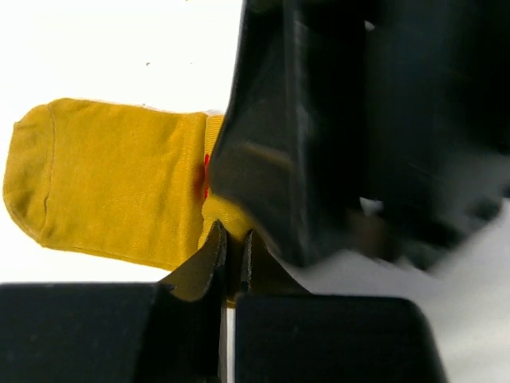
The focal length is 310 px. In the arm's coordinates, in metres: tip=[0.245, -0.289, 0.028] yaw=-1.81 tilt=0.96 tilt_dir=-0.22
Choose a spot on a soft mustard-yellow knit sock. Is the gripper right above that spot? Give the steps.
Soft mustard-yellow knit sock: pixel (101, 181)
Going straight down, the gripper lands at: (243, 229)
Error right in the picture: about -0.079 m
Error up in the picture: about 0.025 m
Picture right, in the arm's axes = (cos(yaw), sin(yaw)) = (cos(-1.81), sin(-1.81)) = (-0.237, -0.972)
Picture up, in the arm's axes = (-sin(yaw), cos(yaw)) = (0.972, -0.237)
Move = error right * picture right + error up * picture up = -0.079 * (-0.237, -0.972) + 0.025 * (0.972, -0.237) = (0.043, 0.071) m
New position = tip + move = (0.245, -0.289) + (0.043, 0.071) = (0.288, -0.218) m
Length of the move = sqrt(0.043^2 + 0.071^2) = 0.083 m
Lined up (within 0.02 m)? 0.083 >= 0.02, so no
